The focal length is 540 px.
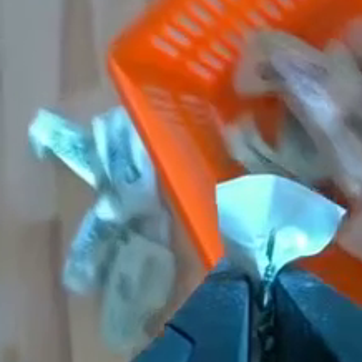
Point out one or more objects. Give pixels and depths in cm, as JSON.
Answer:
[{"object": "sachet", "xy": [263, 259], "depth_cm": 8.8}]

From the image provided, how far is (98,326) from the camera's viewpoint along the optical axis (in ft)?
0.96

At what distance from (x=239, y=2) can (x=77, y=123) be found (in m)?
0.13

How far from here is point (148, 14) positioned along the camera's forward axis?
22.3 centimetres

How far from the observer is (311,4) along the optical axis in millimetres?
239

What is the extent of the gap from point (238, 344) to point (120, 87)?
0.17m

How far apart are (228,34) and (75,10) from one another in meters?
0.13

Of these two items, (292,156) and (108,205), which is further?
(108,205)

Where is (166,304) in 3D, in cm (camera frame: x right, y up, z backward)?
(-0.6, -6.1, -26.5)

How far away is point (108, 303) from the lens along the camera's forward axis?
27.4 cm

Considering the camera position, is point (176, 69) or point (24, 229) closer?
point (176, 69)

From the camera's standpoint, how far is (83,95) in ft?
1.05

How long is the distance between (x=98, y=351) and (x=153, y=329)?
4.0 centimetres

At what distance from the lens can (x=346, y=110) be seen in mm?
208

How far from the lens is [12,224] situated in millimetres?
341

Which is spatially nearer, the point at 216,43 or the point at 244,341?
the point at 244,341

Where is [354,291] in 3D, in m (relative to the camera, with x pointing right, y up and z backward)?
(0.070, -0.045, -0.214)

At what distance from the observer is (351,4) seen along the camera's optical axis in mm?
229
